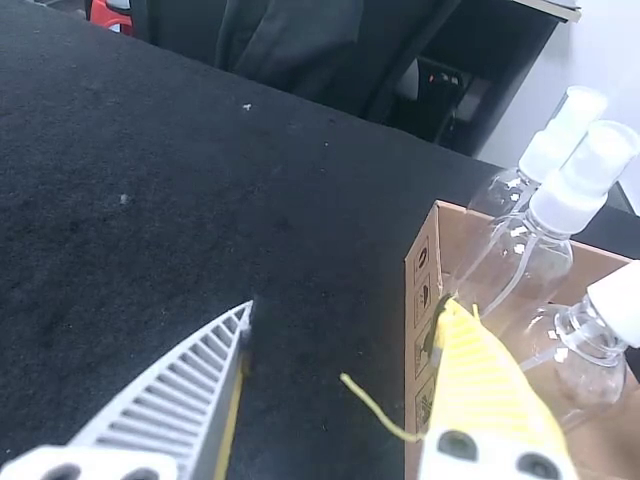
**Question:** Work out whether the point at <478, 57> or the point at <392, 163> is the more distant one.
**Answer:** point at <478, 57>

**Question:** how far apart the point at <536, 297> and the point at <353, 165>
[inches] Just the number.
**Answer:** 8.0

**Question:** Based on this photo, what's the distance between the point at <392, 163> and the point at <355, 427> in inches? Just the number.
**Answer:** 9.6

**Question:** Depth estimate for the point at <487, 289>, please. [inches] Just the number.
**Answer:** 9.0

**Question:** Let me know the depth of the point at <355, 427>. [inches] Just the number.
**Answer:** 8.7

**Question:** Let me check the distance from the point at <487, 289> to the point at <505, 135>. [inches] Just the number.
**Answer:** 70.7

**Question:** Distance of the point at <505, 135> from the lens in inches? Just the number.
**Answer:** 72.0

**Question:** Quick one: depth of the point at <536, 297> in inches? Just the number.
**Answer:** 8.4

